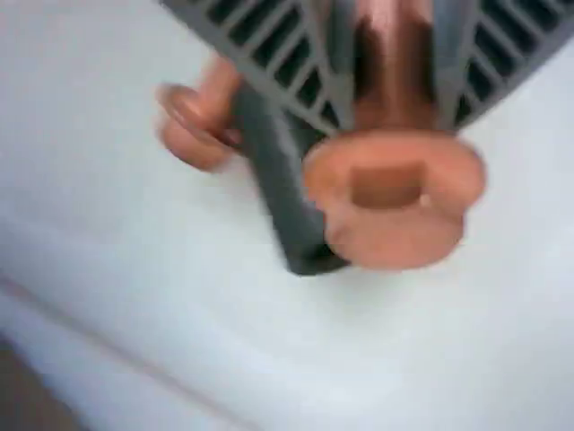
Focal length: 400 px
(1) Looking at this photo, what's the depth of the surface at (125, 413), in cm? Answer in a sentence.
Solution: The estimated depth of the surface at (125, 413) from the camera is 17.7cm.
(2) If you measured from the camera, would the surface at (207, 316) or the surface at (514, 313) be closer? Answer in a sentence.
Solution: Checking the surface at (207, 316) against the surface at (514, 313), the one with less depth is the surface at (207, 316).
(3) please estimate depth for the surface at (451, 307)
In cm, please. Answer in a sentence.
Solution: From the viewpoint of this photo, the surface at (451, 307) is 21.2cm away.
(4) What's the distance from my viewpoint to the surface at (135, 257), in cm? Tell me briefly.
Solution: The surface at (135, 257) lies at roughly 16.4cm from the camera.
(5) camera to the surface at (91, 180) distance pls
In cm, please. Answer in a sentence.
Solution: The surface at (91, 180) has a depth from the camera of 15.4cm.
(6) Need depth of the surface at (60, 90) from the camera. In cm, please. Answer in a sentence.
Solution: In camera coordinates, the surface at (60, 90) has a depth of 14.4cm.
(7) Taking depth into account, what's the distance between the surface at (91, 180) and the surface at (451, 307), in cm? Answer in a sentence.
Solution: From the surface at (91, 180) to the surface at (451, 307) it is 18.1cm.
